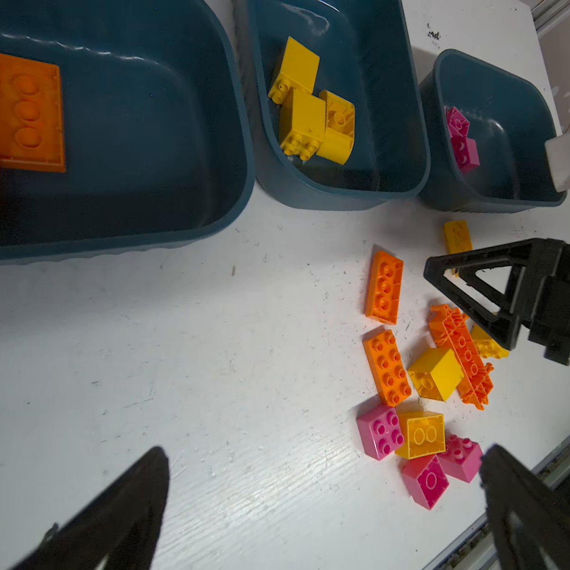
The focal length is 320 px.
To fit around the small square pink brick @ <378, 424>, the fingers should spread 3.5 cm.
The depth of the magenta brick @ <464, 145> is 39.0 cm.
